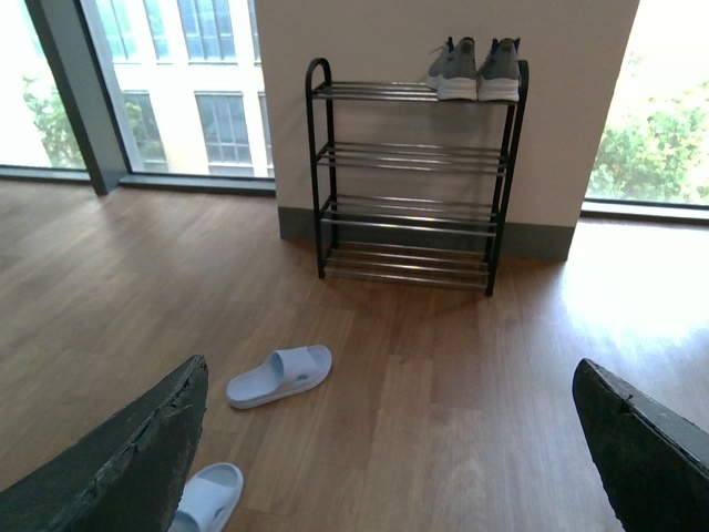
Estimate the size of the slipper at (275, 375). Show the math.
True size ≈ 21.5 cm
Edges: (226, 391), (331, 358)
Size in the image = √((331 - 226)² + (391 - 358)²) = 110 px
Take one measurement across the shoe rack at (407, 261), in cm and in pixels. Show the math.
True size ≈ 51.0 cm
Edges: (414, 282), (416, 83)
Size in the image = √((416 - 414)² + (282 - 83)²) = 199 px
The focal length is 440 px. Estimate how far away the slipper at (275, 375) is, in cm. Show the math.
Distance = focal length · true size / size in the image = 440 · 21.5 / 110 = 86.0 cm
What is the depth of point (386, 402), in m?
0.870
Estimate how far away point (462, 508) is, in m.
0.699
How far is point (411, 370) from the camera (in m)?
0.944
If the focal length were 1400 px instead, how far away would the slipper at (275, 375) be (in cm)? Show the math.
Distance = focal length · true size / size in the image = 1400 · 21.5 / 110 = 273.6 cm
